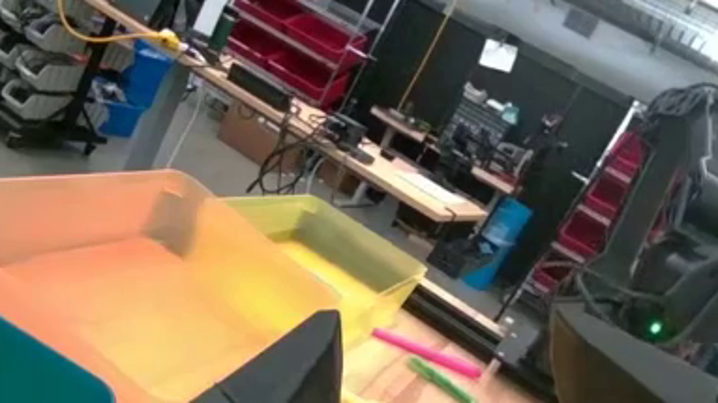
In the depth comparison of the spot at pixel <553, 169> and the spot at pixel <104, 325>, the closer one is the spot at pixel <104, 325>.
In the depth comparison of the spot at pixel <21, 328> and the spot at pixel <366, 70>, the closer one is the spot at pixel <21, 328>.
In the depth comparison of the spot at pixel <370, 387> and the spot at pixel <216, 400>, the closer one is the spot at pixel <216, 400>.
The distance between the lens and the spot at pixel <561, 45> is 500.3 centimeters.
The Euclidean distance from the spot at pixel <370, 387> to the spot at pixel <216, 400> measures 49.4 centimeters.
